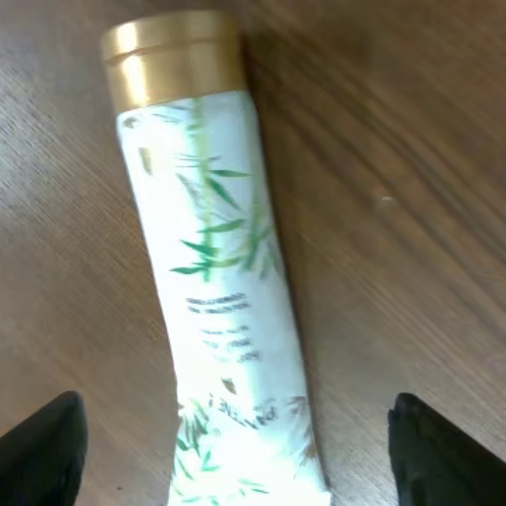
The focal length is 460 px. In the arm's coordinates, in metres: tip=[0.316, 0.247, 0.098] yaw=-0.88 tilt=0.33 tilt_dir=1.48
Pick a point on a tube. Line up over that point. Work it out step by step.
Tube: at (246, 463)
Going straight down, the gripper lands at: (285, 299)
Offset right in the picture ≈ -0.011 m
Offset up in the picture ≈ -0.065 m
Picture right, in the arm's axes = (cos(yaw), sin(yaw)) = (cos(-0.88), sin(-0.88)) = (0.637, -0.771)
Picture up, in the arm's axes = (-sin(yaw), cos(yaw)) = (0.771, 0.637)
Move = offset right · picture right + offset up · picture up = -0.011 · (0.637, -0.771) + (-0.065) · (0.771, 0.637) = (-0.057, -0.033) m
Target = tip + move = (0.316, 0.247) + (-0.057, -0.033) = (0.259, 0.214) m
Distance to move = √((-0.057)² + (-0.033)²) = 0.066 m
Lined up to begin with (within 0.02 m)? 0.066 ≥ 0.02, so no
